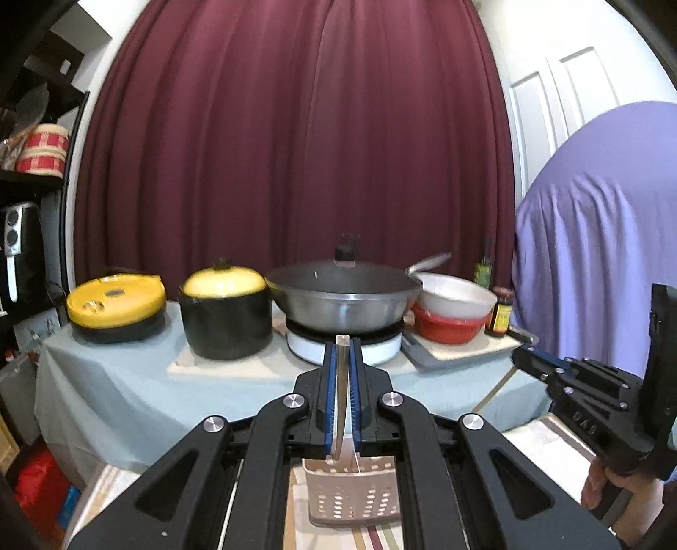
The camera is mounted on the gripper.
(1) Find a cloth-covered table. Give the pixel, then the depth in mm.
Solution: (x=127, y=381), 341 millimetres
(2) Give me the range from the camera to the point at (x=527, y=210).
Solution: Approx. 752 millimetres
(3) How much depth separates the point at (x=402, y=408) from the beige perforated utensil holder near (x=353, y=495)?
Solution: Approx. 153 millimetres
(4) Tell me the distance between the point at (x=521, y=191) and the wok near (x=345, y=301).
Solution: Approx. 966 millimetres
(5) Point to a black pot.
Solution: (x=227, y=313)
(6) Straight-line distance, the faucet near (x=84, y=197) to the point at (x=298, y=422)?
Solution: No faucet visible
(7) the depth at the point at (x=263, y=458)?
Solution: Approx. 54 millimetres
